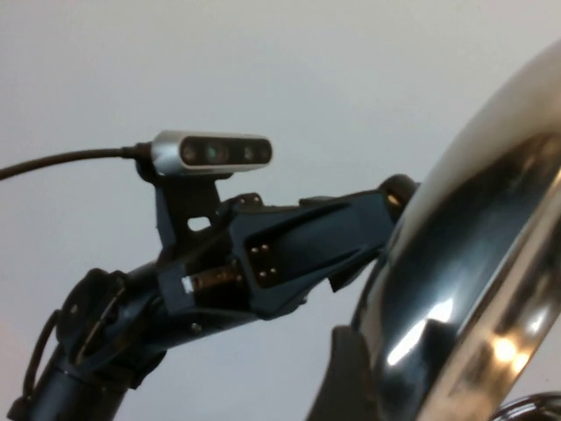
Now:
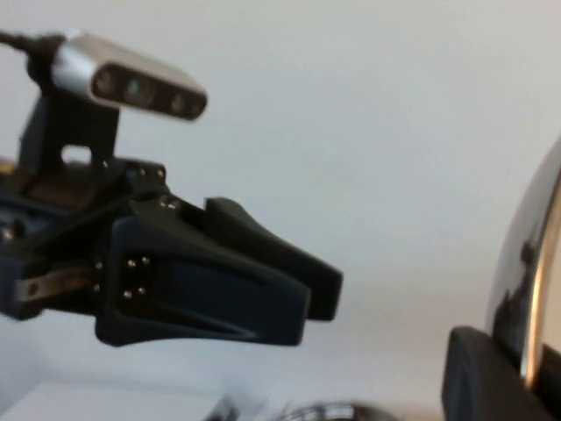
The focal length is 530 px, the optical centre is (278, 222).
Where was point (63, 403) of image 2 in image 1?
out of view
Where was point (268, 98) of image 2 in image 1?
[341, 151]
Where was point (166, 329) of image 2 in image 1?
moved
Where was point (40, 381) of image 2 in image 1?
out of view
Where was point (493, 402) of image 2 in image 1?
on the gripper
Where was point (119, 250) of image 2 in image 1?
moved
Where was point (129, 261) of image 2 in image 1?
moved
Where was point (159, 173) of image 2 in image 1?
moved
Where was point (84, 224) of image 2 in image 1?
moved
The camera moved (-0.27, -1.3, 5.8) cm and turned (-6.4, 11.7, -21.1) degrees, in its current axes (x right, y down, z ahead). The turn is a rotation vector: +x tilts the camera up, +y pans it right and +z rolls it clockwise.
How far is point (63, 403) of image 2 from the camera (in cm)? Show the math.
In image 1: out of view, so can't triangulate
Depth ≈ 113.5 cm
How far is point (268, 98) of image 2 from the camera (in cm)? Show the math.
In image 1: (341, 151)
Lens distortion: small
Without the rotation = (341, 151) rotated by (6.4, -11.7, 21.1) degrees = (267, 100)
Parallax in y = 100 - 98 = 2 px, too small to triangulate
Depth ≈ 55.1 cm
